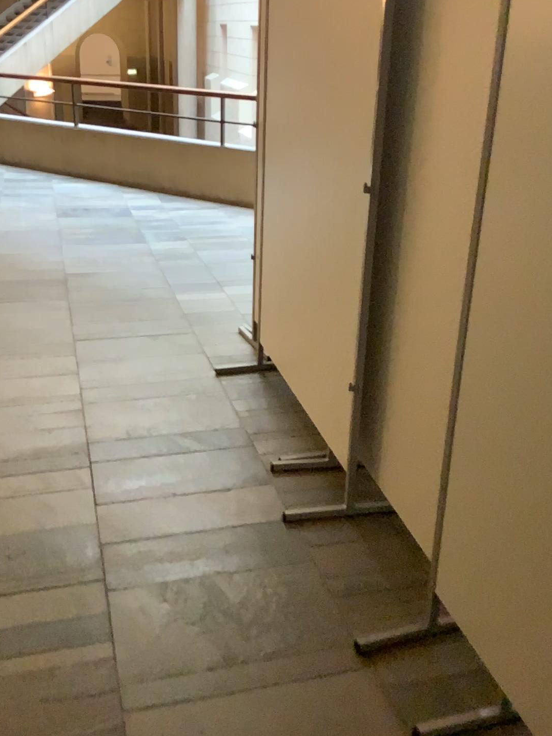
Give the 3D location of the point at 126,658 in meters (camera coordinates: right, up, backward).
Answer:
(-0.37, -0.72, -2.01)

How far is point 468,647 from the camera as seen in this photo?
6.75 feet

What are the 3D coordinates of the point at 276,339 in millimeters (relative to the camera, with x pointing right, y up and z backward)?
(2, 117, -3331)

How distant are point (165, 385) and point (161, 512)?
980 mm

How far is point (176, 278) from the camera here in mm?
4975

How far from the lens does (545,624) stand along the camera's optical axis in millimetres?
1568

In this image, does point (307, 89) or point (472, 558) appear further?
point (307, 89)

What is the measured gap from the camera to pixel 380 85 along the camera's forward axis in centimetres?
215

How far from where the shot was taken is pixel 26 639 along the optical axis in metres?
2.06

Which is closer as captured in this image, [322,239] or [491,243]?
[491,243]

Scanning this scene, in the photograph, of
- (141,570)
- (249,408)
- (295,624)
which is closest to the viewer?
(295,624)

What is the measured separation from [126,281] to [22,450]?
2.08 m

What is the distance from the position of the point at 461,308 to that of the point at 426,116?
20.5 inches

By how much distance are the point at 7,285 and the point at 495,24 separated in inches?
146

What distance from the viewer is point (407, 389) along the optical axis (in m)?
2.26

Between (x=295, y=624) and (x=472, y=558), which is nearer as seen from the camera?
(x=472, y=558)

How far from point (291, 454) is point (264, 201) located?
3.45 ft

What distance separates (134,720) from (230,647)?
0.32 m

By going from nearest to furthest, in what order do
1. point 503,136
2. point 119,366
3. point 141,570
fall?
1. point 503,136
2. point 141,570
3. point 119,366

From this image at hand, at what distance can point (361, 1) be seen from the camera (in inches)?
85.6

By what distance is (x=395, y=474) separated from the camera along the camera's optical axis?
2.38 meters

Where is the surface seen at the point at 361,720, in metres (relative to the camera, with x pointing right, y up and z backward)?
(0.19, -0.80, -1.86)

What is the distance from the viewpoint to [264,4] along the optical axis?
3.05 meters
